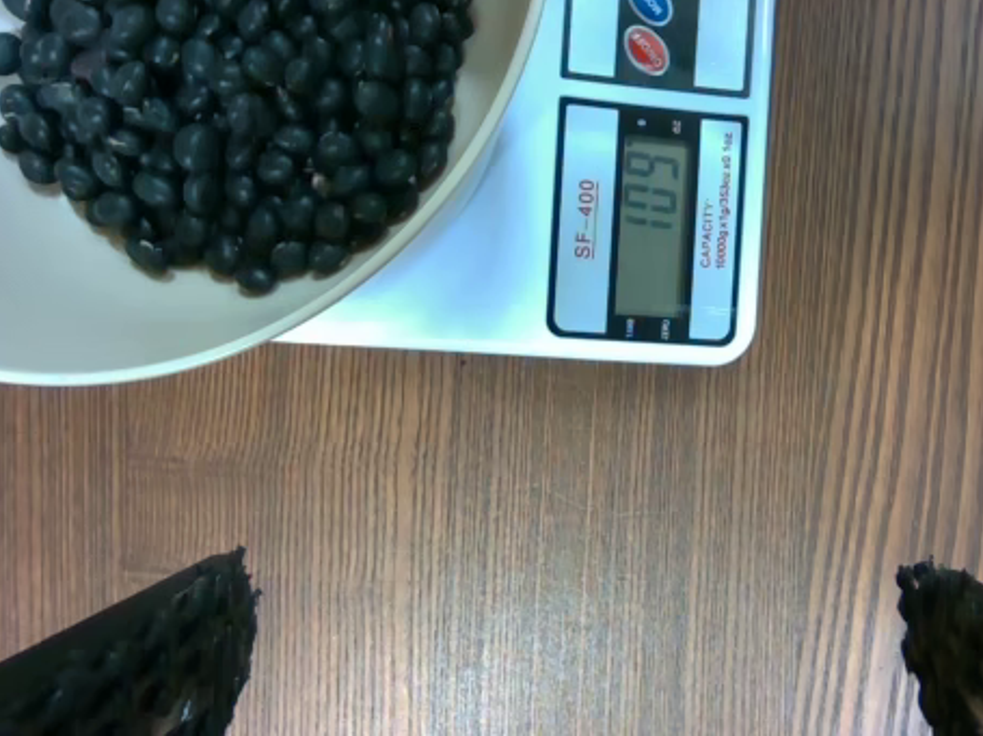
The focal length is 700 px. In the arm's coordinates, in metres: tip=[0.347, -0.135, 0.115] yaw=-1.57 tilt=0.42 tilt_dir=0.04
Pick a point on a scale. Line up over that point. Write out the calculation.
Scale: pixel (590, 264)
Spot straight below the gripper: (601, 443)
Gap right in the picture ≈ -0.004 m
Gap up in the picture ≈ 0.055 m
Picture right, in the arm's axes = (cos(yaw), sin(yaw)) = (cos(-1.57), sin(-1.57)) = (0.001, -1.000)
Picture up, in the arm's axes = (-sin(yaw), cos(yaw)) = (1.000, 0.001)
Move = gap right × picture right + gap up × picture up = -0.004 × (0.001, -1.000) + 0.055 × (1.000, 0.001) = (0.055, 0.004) m
Goal = tip + move = (0.347, -0.135) + (0.055, 0.004) = (0.402, -0.131) m
Length of the move = √(0.055² + 0.004²) = 0.055 m
Lined up before moving (within 0.02 m)? 0.055 ≥ 0.02, so no
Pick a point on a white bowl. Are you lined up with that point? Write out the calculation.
White bowl: pixel (35, 311)
Spot straight below the gripper: (601, 443)
Gap right in the picture ≈ -0.118 m
Gap up in the picture ≈ 0.039 m
Picture right, in the arm's axes = (cos(yaw), sin(yaw)) = (cos(-1.57), sin(-1.57)) = (0.001, -1.000)
Picture up, in the arm's axes = (-sin(yaw), cos(yaw)) = (1.000, 0.001)
Move = gap right × picture right + gap up × picture up = -0.118 × (0.001, -1.000) + 0.039 × (1.000, 0.001) = (0.039, 0.118) m
Goal = tip + move = (0.347, -0.135) + (0.039, 0.118) = (0.386, -0.017) m
Length of the move = √(0.039² + 0.118²) = 0.124 m
Lined up (within 0.02 m)? 0.124 ≥ 0.02, so no
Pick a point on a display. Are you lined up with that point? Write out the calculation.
Display: pixel (649, 296)
Spot straight below the gripper: (601, 443)
Gap right in the picture ≈ 0.013 m
Gap up in the picture ≈ 0.046 m
Picture right, in the arm's axes = (cos(yaw), sin(yaw)) = (cos(-1.57), sin(-1.57)) = (0.001, -1.000)
Picture up, in the arm's axes = (-sin(yaw), cos(yaw)) = (1.000, 0.001)
Move = gap right × picture right + gap up × picture up = 0.013 × (0.001, -1.000) + 0.046 × (1.000, 0.001) = (0.046, -0.013) m
Goal = tip + move = (0.347, -0.135) + (0.046, -0.013) = (0.393, -0.148) m
Length of the move = √(0.046² + (-0.013)²) = 0.048 m
Lined up (within 0.02 m)? 0.048 ≥ 0.02, so no
